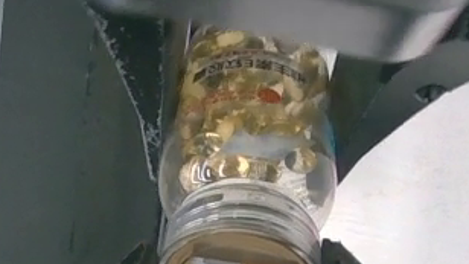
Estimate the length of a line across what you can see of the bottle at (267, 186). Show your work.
Physical size ≈ 5.1 cm
Edges: (160, 171), (333, 196)
Size in pixels = sqrt((333 - 160)^2 + (196 - 171)^2) = 175 px
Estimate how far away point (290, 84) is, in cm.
17.4
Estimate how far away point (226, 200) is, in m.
0.15
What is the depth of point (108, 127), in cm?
40.9
